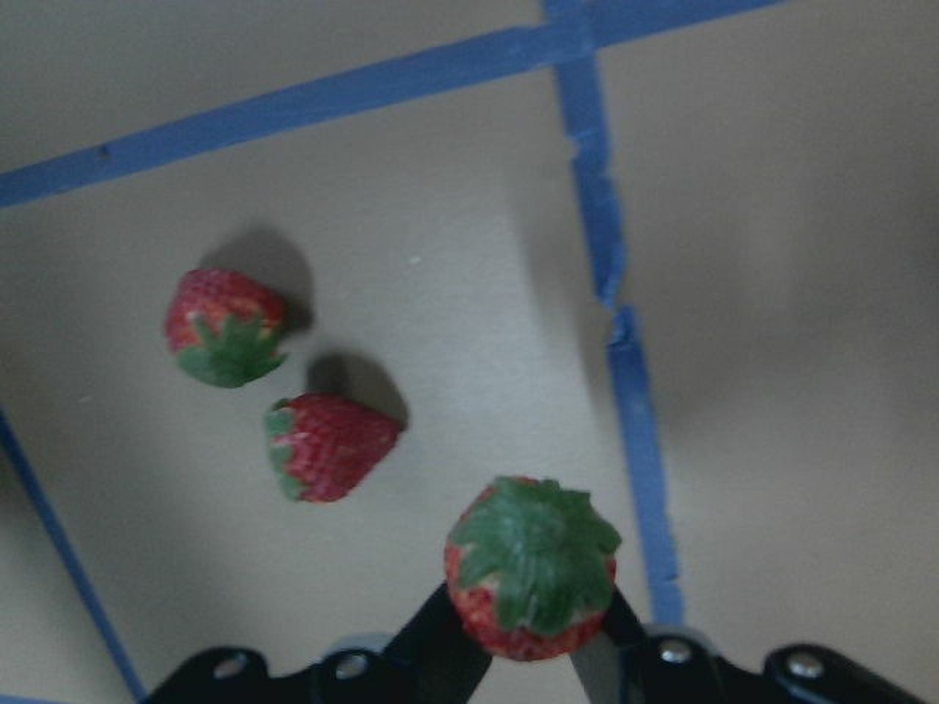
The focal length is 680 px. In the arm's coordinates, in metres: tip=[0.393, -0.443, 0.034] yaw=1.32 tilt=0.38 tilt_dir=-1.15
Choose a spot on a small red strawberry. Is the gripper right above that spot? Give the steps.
Small red strawberry: pixel (327, 440)
Where the gripper would land: (523, 599)
Gap right in the image ~ -0.059 m
Gap up in the image ~ 0.025 m
Image right, in the arm's axes = (cos(yaw), sin(yaw)) = (cos(1.32), sin(1.32)) = (0.248, 0.969)
Image up, in the arm's axes = (-sin(yaw), cos(yaw)) = (-0.969, 0.248)
Move = gap right * image right + gap up * image up = -0.059 * (0.248, 0.969) + 0.025 * (-0.969, 0.248) = (-0.039, -0.051) m
Target = tip + move = (0.393, -0.443) + (-0.039, -0.051) = (0.354, -0.494) m
Length of the move = sqrt((-0.039)**2 + (-0.051)**2) = 0.064 m
Lined up (within 0.02 m)? 0.064 >= 0.02, so no
